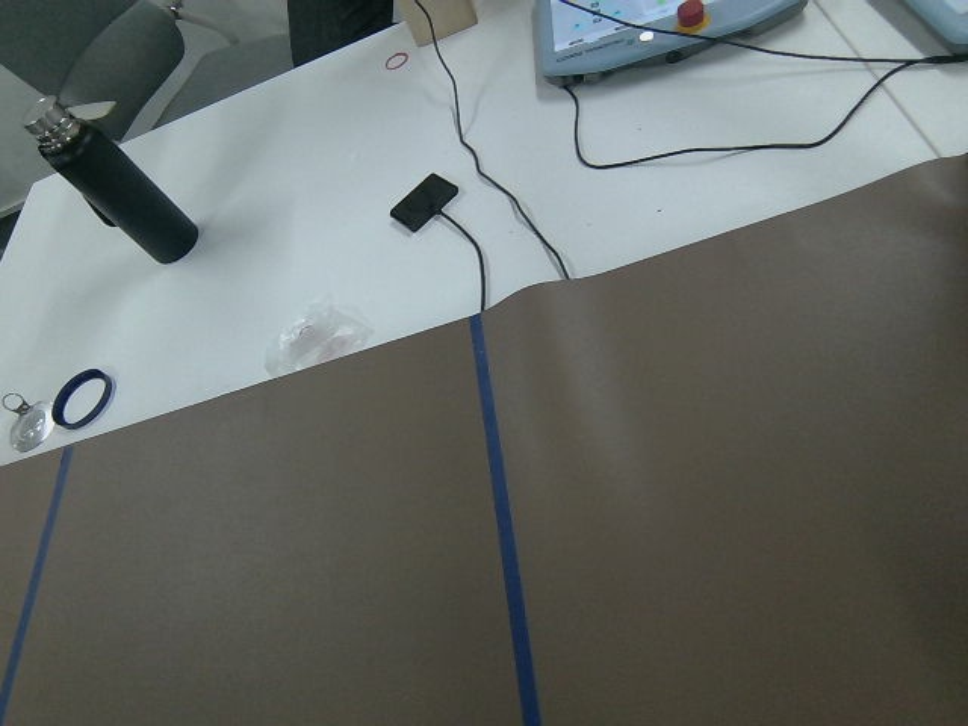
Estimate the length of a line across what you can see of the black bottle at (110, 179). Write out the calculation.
Actual size ~ 6.8 cm
Endpoints: (89, 200), (129, 161)
Size in the image = sqrt((129 - 89)**2 + (200 - 161)**2) = 56 px
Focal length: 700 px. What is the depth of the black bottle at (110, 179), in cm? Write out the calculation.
Distance from the camera = focal length * actual size / size in the image = 700 * 6.8 / 56 = 85.0 cm
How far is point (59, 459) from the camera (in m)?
0.642
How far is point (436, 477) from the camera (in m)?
0.491
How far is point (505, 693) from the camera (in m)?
0.400
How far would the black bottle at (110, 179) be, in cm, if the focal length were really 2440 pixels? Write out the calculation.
Distance from the camera = focal length * actual size / size in the image = 2440 * 6.8 / 56 = 296.3 cm
